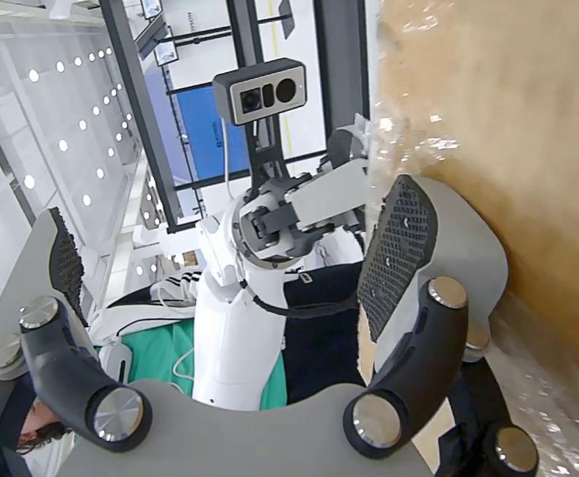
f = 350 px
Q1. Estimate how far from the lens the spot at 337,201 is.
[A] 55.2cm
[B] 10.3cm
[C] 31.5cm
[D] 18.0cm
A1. D

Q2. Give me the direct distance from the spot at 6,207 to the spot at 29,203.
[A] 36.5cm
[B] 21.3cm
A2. A

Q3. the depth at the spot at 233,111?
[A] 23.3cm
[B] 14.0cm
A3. A

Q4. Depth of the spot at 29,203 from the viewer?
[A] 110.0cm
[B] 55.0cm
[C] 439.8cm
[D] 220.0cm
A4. C

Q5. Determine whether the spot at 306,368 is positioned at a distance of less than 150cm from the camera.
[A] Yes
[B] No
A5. A

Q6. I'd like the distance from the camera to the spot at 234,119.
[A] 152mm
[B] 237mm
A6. B

